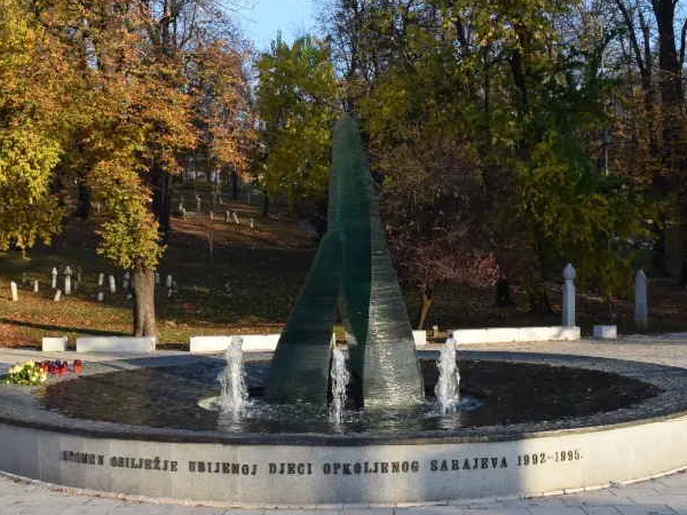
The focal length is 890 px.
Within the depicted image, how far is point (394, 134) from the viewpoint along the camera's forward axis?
27483 mm

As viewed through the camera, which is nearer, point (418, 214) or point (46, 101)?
point (46, 101)

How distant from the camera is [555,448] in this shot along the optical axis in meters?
8.47

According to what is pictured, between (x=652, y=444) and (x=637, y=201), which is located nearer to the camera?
(x=652, y=444)

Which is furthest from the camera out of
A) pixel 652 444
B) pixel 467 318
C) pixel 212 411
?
pixel 467 318

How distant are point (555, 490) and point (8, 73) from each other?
59.8ft

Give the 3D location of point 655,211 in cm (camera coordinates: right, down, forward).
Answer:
(940, -140, 2678)

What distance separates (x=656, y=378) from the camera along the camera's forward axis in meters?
13.2

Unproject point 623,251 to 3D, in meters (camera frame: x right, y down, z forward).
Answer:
(12.13, -0.27, 38.51)

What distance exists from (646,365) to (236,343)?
707cm

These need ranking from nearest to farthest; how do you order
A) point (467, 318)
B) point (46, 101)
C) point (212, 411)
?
point (212, 411) → point (46, 101) → point (467, 318)

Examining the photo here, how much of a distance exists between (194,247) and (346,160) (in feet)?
93.3

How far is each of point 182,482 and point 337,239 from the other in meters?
4.25

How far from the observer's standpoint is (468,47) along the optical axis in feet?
91.4

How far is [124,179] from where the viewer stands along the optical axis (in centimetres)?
2070

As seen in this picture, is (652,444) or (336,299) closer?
(652,444)

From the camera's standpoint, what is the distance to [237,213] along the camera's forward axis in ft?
175

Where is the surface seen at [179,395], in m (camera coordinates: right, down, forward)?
(-2.33, 1.96, 12.64)

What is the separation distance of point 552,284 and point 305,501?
1104 inches

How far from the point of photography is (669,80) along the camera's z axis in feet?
103

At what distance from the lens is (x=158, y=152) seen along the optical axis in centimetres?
2157

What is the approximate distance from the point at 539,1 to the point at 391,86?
502 cm

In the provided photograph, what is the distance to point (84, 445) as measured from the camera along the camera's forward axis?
28.4 ft
